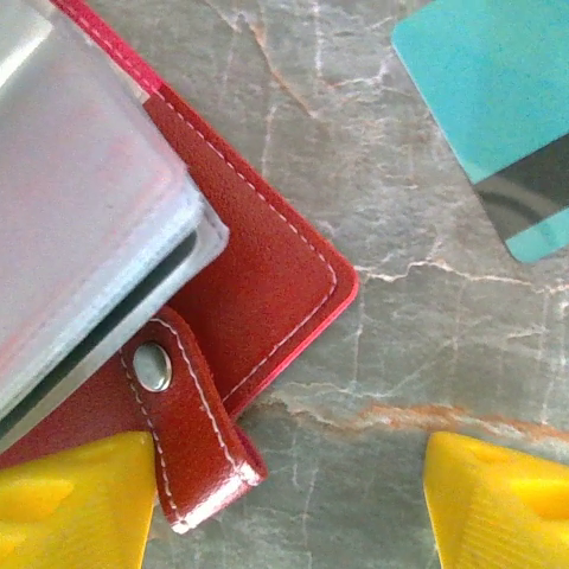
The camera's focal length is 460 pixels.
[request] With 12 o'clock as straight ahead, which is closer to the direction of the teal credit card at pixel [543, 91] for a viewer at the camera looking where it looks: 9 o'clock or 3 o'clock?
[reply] 3 o'clock
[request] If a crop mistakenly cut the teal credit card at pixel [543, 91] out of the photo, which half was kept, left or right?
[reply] left
